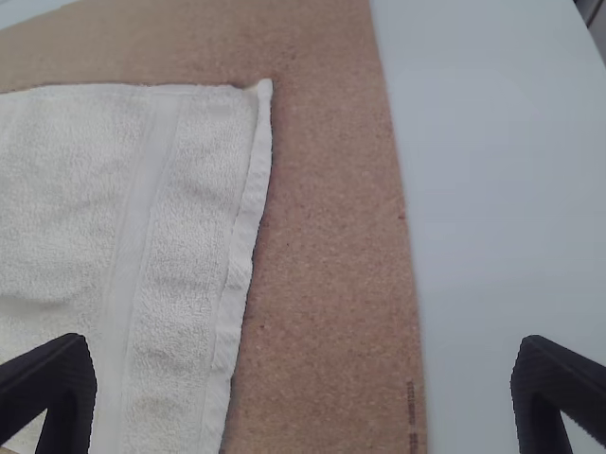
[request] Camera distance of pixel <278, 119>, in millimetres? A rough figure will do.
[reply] 322
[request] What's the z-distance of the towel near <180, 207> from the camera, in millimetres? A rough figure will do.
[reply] 306
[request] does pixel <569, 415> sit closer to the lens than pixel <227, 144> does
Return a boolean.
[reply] True
